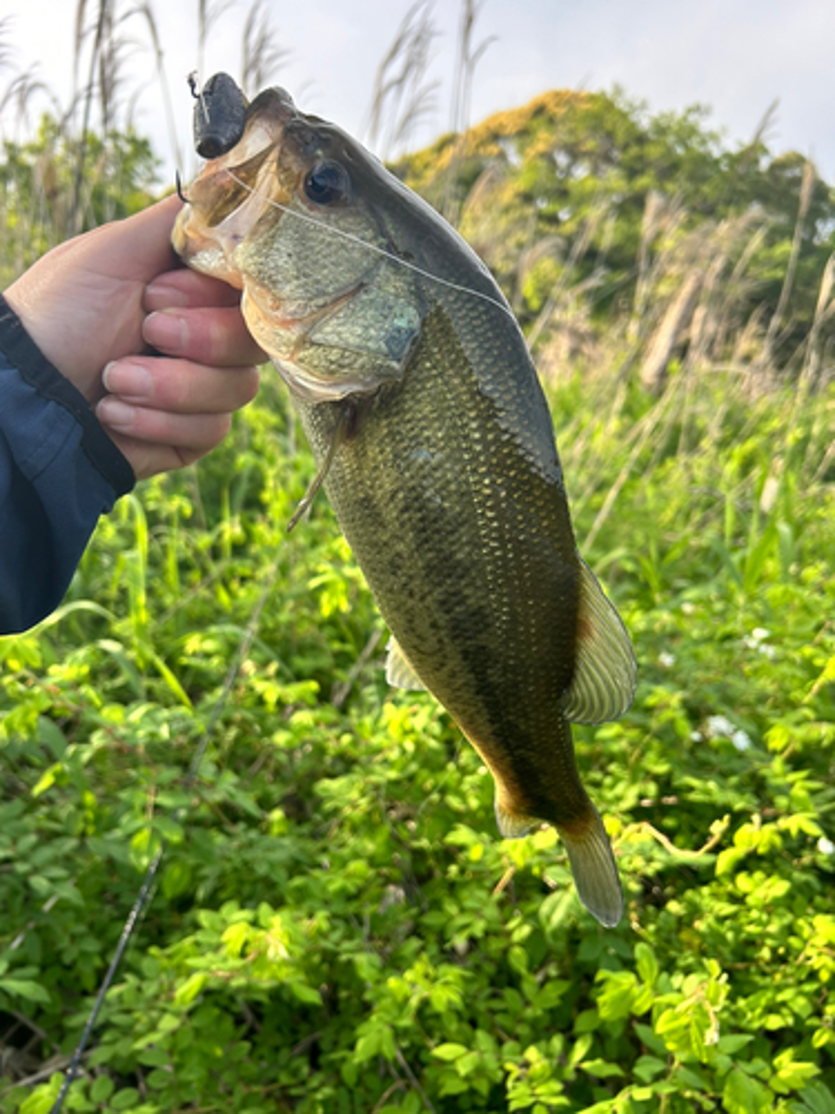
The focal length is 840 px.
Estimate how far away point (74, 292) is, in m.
0.405
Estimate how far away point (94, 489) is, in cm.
40.3
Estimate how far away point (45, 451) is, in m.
0.379
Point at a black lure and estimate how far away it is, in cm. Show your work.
Position in the image: (219, 116)
Edge pixels: (212, 157), (223, 74)
Apparent span = √((223 − 212)² + (157 − 74)²) = 84 px
Real span ≈ 3.2 cm
Distance from the camera = focal length × real span ÷ apparent span = 840 × 3.2 ÷ 84 = 32.0 cm
